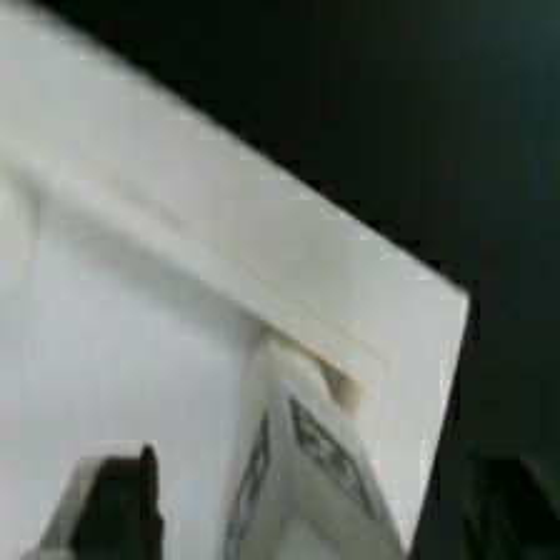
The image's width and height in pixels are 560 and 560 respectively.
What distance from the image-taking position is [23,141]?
11.9 centimetres

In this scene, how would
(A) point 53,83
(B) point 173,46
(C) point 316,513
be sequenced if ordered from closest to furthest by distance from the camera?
1. (C) point 316,513
2. (A) point 53,83
3. (B) point 173,46

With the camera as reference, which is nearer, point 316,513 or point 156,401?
point 316,513

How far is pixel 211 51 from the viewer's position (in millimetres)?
145

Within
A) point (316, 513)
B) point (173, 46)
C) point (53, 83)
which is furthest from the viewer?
point (173, 46)

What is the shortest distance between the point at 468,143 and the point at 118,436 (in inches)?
5.82

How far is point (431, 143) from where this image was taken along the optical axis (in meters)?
0.151

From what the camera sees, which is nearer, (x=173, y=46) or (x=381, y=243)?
(x=381, y=243)

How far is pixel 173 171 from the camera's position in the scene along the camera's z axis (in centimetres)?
11.9

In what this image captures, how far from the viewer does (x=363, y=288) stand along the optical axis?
12.4 cm

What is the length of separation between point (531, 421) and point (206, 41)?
0.502ft

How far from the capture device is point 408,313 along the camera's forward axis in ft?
0.410

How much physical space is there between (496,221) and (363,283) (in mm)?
66

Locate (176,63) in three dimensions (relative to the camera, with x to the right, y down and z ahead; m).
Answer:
(-0.039, -0.044, 0.145)

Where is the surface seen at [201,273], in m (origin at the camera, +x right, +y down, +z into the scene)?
(-0.026, 0.000, 0.122)

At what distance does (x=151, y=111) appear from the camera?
0.118 metres

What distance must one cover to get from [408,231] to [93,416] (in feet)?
0.416

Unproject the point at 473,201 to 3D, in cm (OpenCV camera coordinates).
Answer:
(7.3, -1.6, 15.3)

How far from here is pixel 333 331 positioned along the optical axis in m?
0.125

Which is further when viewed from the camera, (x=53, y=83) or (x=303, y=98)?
(x=303, y=98)

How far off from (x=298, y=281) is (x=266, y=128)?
4.2cm

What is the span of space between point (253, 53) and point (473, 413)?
0.117 metres

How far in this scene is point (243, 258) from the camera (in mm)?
122
